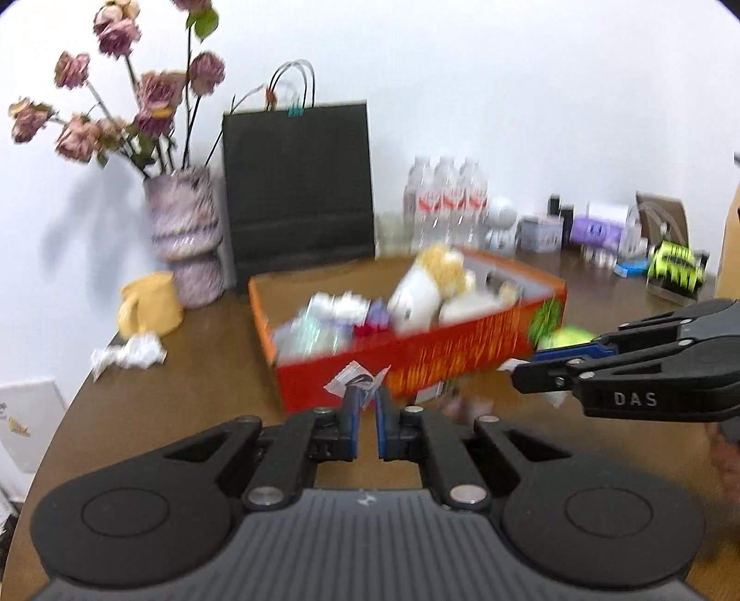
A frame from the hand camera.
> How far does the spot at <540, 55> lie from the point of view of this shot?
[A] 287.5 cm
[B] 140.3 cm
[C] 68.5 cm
[C] 68.5 cm
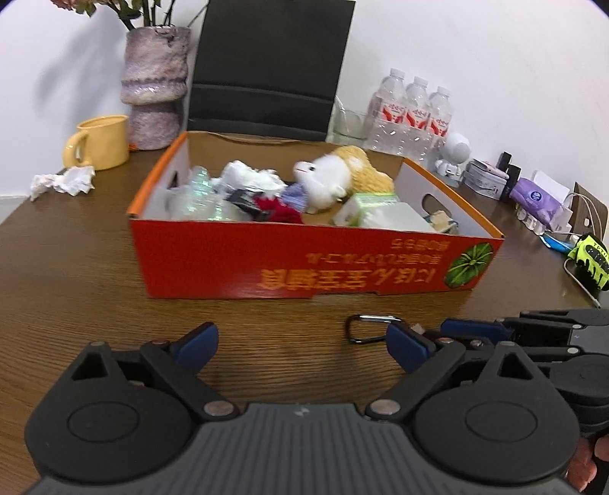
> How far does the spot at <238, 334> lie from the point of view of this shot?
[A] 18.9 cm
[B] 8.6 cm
[A] 18.9 cm
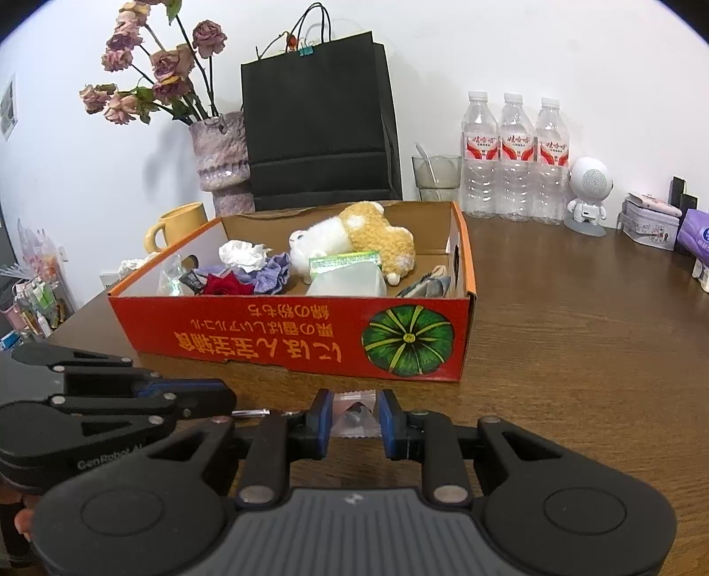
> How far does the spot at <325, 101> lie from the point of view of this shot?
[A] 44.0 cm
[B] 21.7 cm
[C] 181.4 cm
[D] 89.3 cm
[A] 44.0 cm
